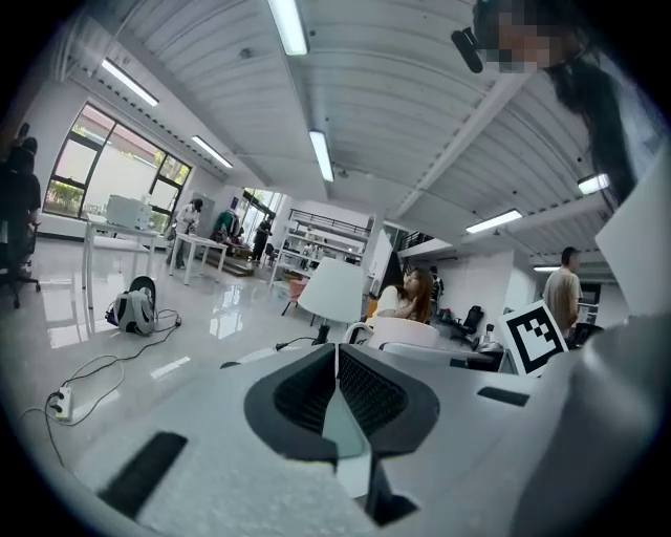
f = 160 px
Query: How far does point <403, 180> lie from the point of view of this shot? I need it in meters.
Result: 2.624 meters
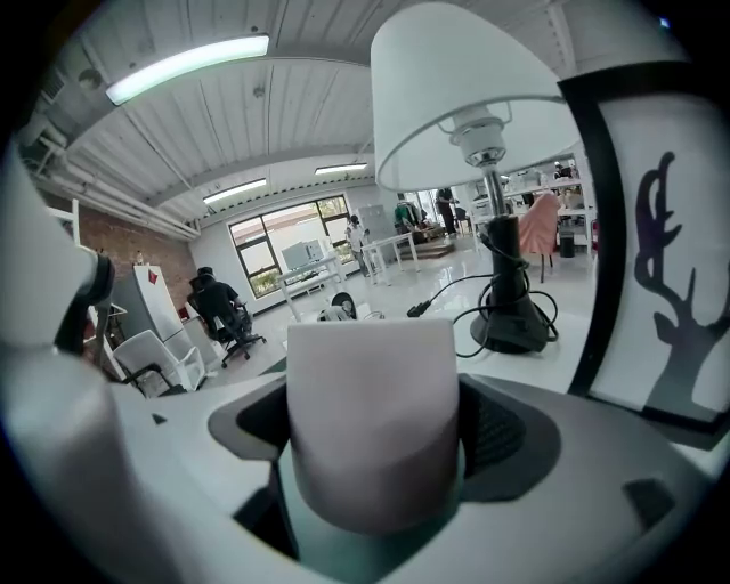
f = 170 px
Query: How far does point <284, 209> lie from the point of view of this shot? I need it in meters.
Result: 4.190 meters
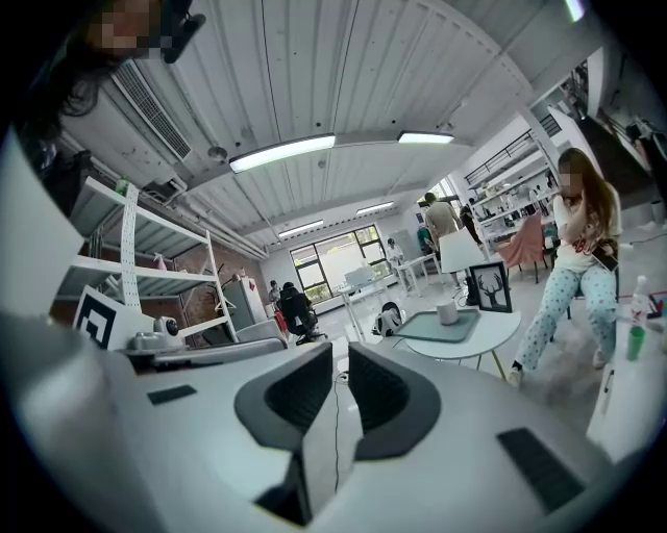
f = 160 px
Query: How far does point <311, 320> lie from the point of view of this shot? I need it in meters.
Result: 2.672 meters
